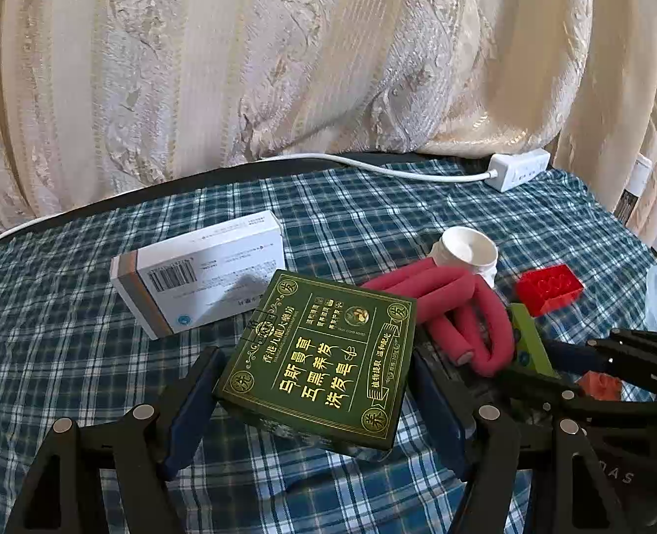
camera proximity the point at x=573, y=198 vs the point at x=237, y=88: The point at x=237, y=88
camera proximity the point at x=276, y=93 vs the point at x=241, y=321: The point at x=241, y=321
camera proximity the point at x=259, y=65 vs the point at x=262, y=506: The point at x=262, y=506
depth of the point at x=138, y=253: 6 in
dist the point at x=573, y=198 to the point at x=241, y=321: 20 in
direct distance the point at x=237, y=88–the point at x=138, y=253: 9 in
